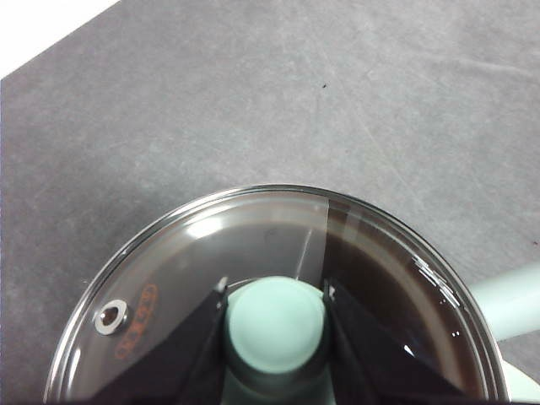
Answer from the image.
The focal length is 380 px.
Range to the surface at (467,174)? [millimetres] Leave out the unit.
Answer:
366
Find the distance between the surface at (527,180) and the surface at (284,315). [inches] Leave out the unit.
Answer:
14.0
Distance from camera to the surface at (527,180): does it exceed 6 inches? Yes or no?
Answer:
yes
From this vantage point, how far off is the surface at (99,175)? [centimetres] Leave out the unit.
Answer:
34.8
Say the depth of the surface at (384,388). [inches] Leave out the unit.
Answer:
2.7
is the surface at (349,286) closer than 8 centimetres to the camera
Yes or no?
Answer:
no
